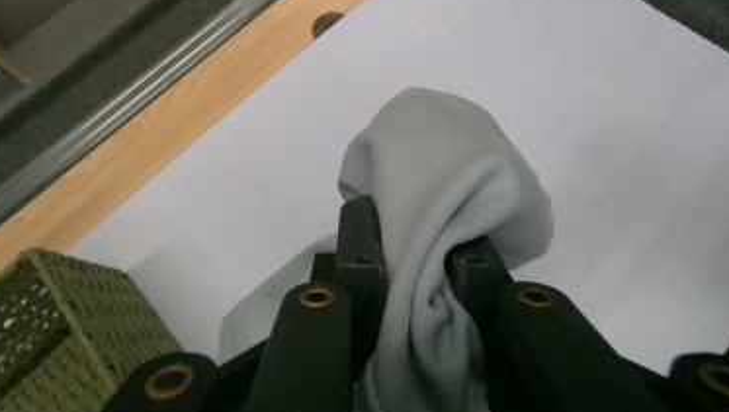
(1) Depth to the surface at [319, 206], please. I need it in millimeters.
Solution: 429 millimeters
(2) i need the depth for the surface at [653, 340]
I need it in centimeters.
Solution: 36.9 centimeters
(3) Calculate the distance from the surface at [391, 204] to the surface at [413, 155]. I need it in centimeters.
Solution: 1.4 centimeters
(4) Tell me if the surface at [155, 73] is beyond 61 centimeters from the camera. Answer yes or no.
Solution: yes
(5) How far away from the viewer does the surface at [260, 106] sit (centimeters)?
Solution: 46.7 centimeters
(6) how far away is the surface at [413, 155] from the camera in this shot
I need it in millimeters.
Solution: 101 millimeters
